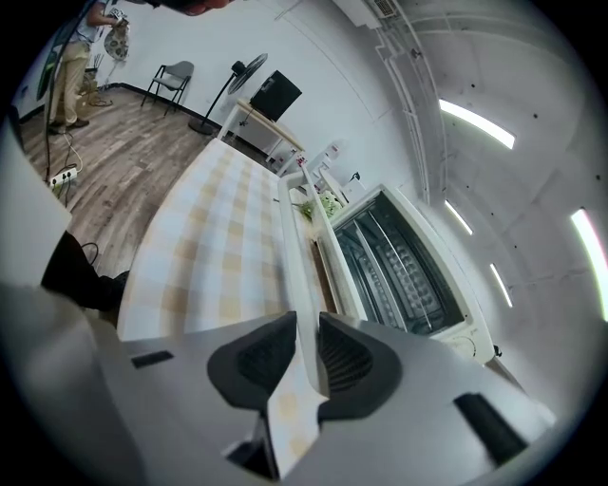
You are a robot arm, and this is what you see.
**Okay, the door handle at pixel x=294, y=248 versus the spot at pixel x=329, y=121: which one's closer to the camera? Answer in JSON.**
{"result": "door handle at pixel x=294, y=248"}

**Can you measure the spot at pixel x=376, y=177 to the door handle at pixel x=294, y=248, in meters? Answer in JSON.**
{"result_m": 4.37}

**Could you estimate how much farther the spot at pixel x=179, y=243 is from the camera than the spot at pixel x=294, y=260, in meters? Answer in JSON.**
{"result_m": 0.04}

**Give the depth of the spot at pixel x=369, y=136 relative to the camera. Answer in meters. Answer in JSON.**
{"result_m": 2.63}

**Please report the distance between the lens and the spot at pixel x=253, y=125. Answer in meters. Answer in JSON.**
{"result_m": 2.02}

**Is the spot at pixel x=202, y=129 located more distant from the camera compared to the spot at pixel x=376, y=177? Answer in JSON.**
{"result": false}

**How far off is the spot at pixel x=202, y=129 from the spot at pixel x=179, y=243, in meters? Answer in JSON.**
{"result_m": 2.61}

